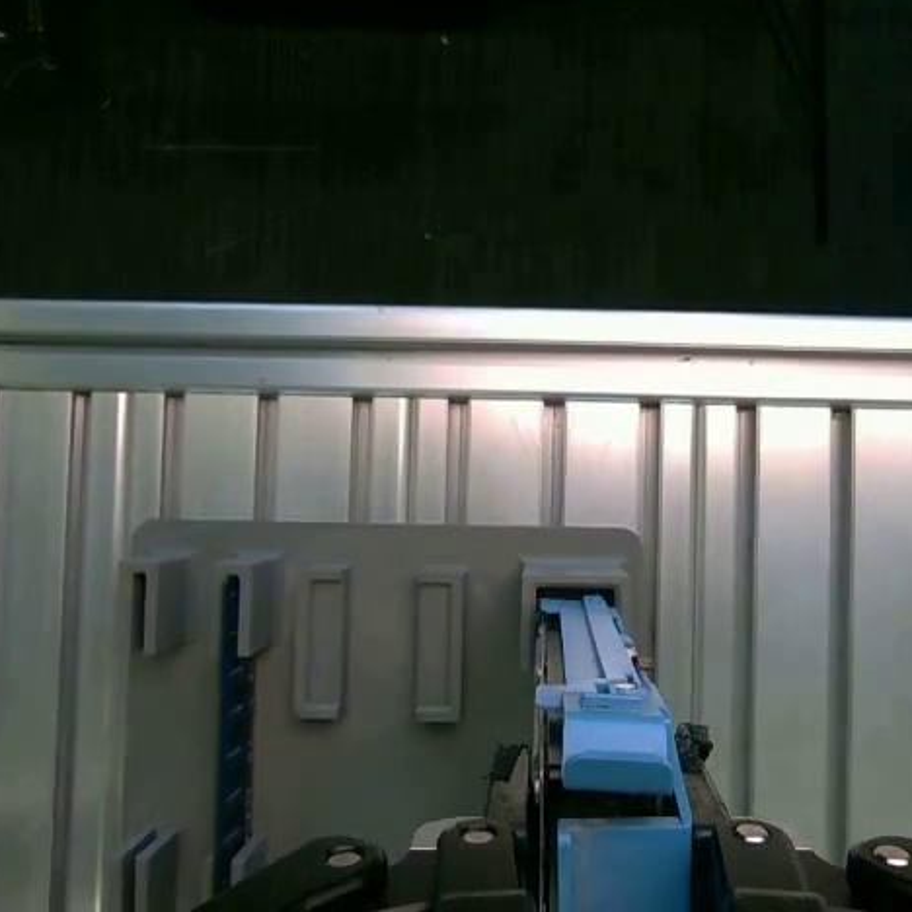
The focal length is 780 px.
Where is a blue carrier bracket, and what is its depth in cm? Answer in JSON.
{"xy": [616, 862], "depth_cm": 11.9}
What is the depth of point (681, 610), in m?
0.32
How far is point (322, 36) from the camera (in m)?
1.14
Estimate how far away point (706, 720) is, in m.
0.32
